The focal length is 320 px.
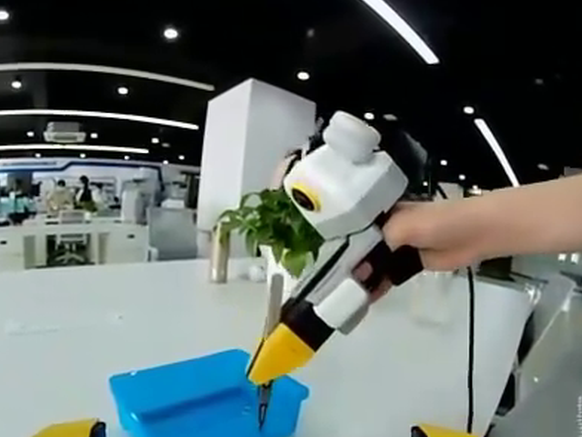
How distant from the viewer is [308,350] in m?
0.192

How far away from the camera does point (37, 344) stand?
350 millimetres

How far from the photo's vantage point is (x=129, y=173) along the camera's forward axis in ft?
16.036

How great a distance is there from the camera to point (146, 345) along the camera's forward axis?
43.2 cm

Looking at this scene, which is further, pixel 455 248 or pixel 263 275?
pixel 263 275

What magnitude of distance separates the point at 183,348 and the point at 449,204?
0.429 m

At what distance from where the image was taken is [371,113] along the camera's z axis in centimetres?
381.4

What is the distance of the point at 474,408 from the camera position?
316 mm

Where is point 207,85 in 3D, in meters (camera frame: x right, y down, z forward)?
(-0.956, -1.641, 3.452)

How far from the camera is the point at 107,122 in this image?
13.845ft

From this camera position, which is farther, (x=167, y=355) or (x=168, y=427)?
(x=167, y=355)

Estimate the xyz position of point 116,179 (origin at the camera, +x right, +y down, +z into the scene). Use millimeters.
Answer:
(-2955, -789, 4780)

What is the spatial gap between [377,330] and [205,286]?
492mm

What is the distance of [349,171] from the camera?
217mm

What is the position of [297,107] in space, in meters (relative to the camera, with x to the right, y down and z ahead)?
(0.092, -1.248, 3.368)

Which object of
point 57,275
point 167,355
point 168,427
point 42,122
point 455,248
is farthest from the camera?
point 42,122

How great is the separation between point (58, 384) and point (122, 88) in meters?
4.089

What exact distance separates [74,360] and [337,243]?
1.311 ft

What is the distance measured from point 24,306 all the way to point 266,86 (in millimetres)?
3102

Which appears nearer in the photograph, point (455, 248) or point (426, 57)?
point (455, 248)

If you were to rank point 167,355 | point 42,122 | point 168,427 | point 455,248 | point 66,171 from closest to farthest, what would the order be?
point 455,248, point 168,427, point 167,355, point 42,122, point 66,171

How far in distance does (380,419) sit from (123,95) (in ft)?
14.775

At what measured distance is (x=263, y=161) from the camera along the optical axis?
10.399 feet
